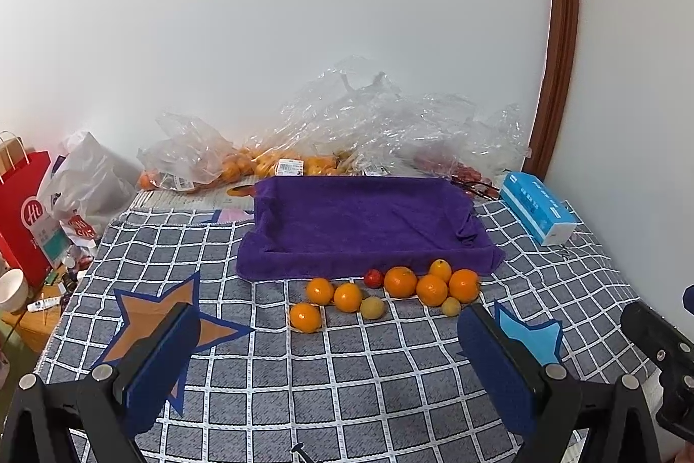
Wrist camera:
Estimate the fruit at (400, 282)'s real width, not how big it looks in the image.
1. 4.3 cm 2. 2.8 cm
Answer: 1
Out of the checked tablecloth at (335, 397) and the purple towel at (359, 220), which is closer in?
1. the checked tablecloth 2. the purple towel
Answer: 1
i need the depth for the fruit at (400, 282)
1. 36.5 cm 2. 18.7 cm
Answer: 1
